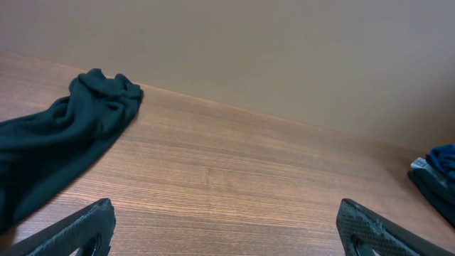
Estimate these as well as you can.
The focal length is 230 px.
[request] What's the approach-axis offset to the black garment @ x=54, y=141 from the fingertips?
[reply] approx. 0.168 m
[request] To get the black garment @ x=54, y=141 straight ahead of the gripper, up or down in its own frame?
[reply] down
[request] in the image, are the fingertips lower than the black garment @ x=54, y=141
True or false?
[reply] true
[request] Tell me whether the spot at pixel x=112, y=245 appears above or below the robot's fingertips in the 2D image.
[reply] below
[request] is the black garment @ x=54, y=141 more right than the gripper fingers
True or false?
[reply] false
